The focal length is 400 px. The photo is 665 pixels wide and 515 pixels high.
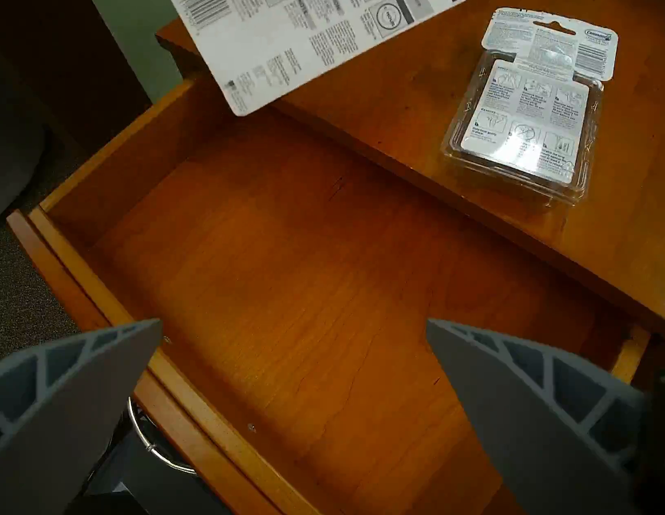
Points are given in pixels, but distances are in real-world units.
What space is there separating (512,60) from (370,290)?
0.213m

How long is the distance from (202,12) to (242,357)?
0.857 ft

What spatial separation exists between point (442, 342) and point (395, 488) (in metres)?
0.233

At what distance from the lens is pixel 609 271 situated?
0.781 ft

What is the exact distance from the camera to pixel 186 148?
0.411 m

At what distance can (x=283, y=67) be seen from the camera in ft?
0.760

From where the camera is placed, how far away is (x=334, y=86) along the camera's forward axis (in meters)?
0.318

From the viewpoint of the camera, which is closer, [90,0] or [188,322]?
[188,322]

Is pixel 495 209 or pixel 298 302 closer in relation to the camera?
pixel 495 209

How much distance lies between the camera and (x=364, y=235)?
0.373 m

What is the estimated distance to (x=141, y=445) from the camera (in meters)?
0.626

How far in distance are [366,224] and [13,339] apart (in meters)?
1.005

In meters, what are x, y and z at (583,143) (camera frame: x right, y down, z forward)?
(0.160, -0.070, 0.242)

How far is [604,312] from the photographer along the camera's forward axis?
1.053 ft

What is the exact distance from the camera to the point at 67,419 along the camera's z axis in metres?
0.070

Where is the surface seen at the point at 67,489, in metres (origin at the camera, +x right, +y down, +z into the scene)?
(-0.052, 0.048, 0.070)

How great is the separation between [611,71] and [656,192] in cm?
9.4

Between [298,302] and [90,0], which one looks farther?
[90,0]

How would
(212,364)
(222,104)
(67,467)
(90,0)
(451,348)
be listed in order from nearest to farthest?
(67,467) → (451,348) → (212,364) → (222,104) → (90,0)

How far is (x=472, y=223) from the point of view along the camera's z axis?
14.60 inches

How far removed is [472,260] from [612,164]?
5.26 inches

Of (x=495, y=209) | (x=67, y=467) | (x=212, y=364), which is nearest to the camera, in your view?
(x=67, y=467)

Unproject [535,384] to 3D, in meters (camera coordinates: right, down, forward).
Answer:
(0.038, 0.024, 0.074)
